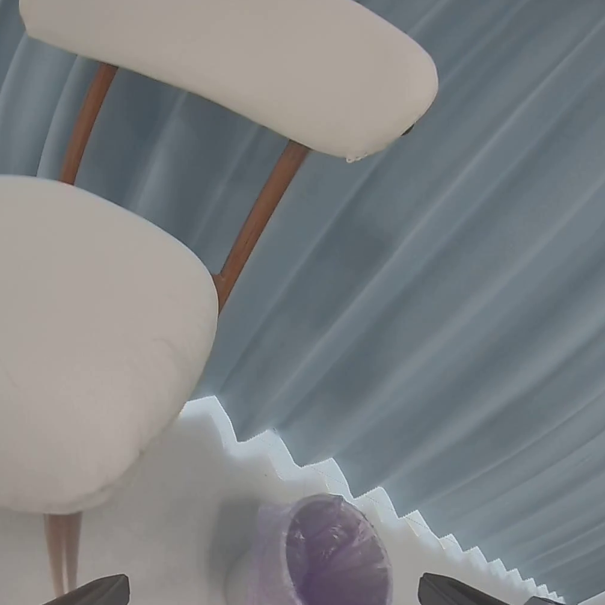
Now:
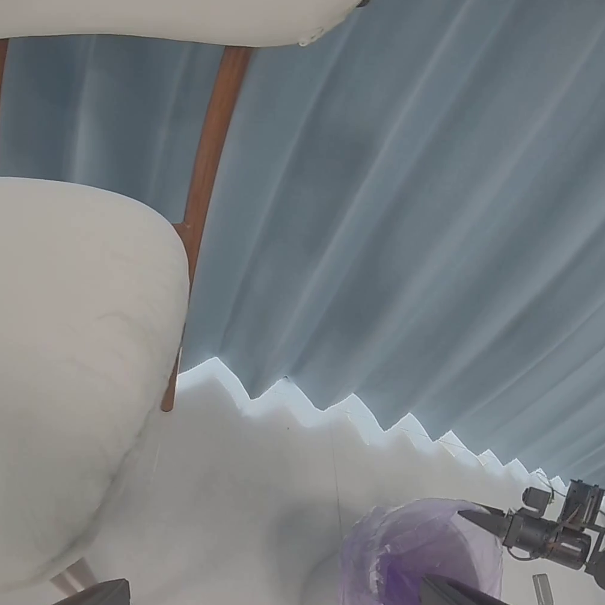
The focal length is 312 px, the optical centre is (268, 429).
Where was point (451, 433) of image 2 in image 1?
[417, 512]
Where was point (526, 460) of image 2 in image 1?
[486, 550]
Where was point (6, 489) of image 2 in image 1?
[65, 436]
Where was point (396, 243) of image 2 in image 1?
[394, 331]
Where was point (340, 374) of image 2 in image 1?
[323, 437]
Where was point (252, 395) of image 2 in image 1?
[240, 438]
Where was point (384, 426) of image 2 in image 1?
[355, 493]
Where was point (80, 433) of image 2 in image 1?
[126, 415]
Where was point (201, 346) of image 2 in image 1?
[205, 383]
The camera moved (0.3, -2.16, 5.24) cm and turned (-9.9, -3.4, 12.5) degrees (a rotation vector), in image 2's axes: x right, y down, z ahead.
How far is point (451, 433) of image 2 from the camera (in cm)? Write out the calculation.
Same point in image 1: (417, 512)
Lens distortion: too large to triangulate
Depth: about 96.8 cm
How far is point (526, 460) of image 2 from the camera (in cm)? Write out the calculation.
Same point in image 1: (486, 550)
Lens distortion: too large to triangulate
Depth: about 100.8 cm
